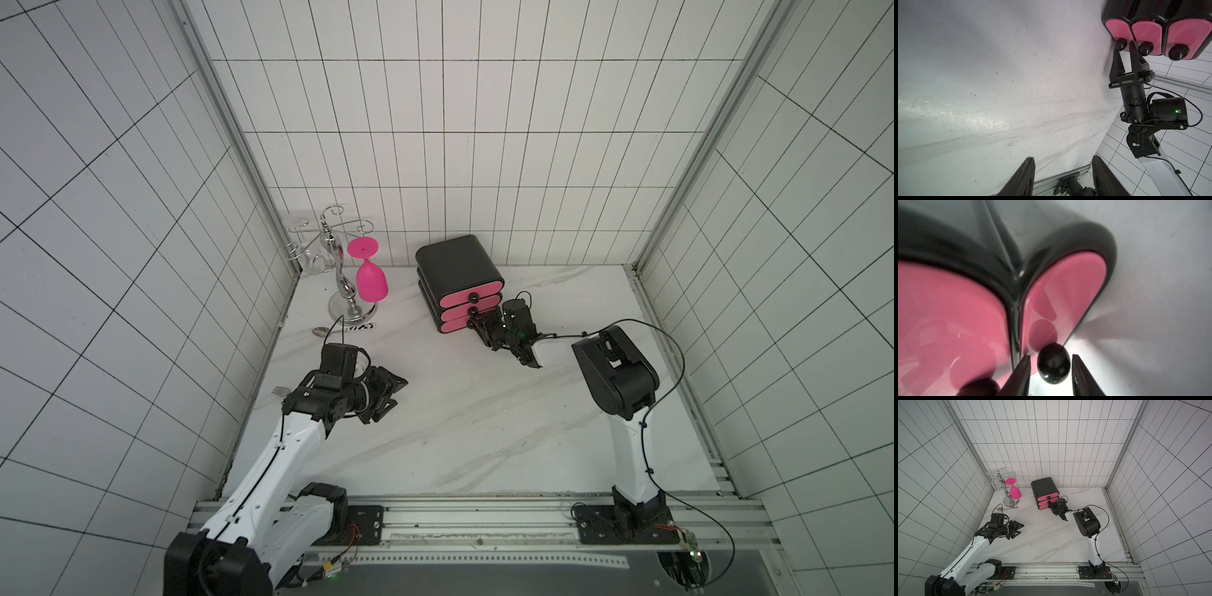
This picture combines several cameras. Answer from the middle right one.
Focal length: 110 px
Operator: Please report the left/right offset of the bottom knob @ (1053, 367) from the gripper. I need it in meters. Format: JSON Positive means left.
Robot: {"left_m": -0.001}
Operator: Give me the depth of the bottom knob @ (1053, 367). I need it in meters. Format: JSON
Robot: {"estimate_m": 0.087}
